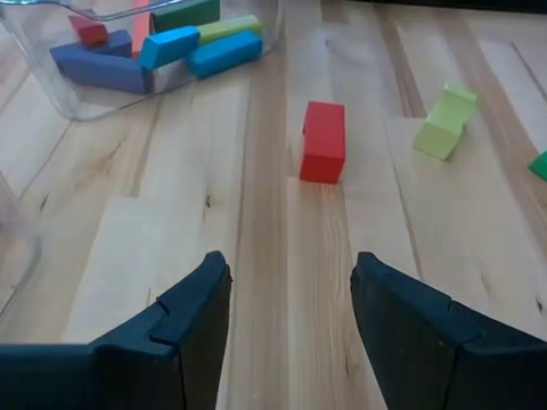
Estimate the camera's range to the red block seen at [320, 140]. (Unit: centimeters) A rough figure will do.
Answer: 28
How far off is the yellow-green block seen at [446, 122] from whoever took this picture in centimeters? A rough figure will do.
Answer: 31
Which of the point at [302, 60] or the point at [19, 292] is the shorter distance from the camera?
Answer: point at [19, 292]
Tell me the distance from the camera to the point at [533, 239]. (Unit: centimeters) A rough figure will do.
Answer: 28
Give me the range from the camera to the point at [390, 306]. (Unit: centimeters) A rough figure will do.
Answer: 8
Find the distance between the point at [491, 313] and the camera. (Unit: centimeters) A rough figure will do.
Answer: 24
Find the distance between the point at [125, 317] and the camera. (Unit: centimeters) A rough figure will do.
Answer: 22
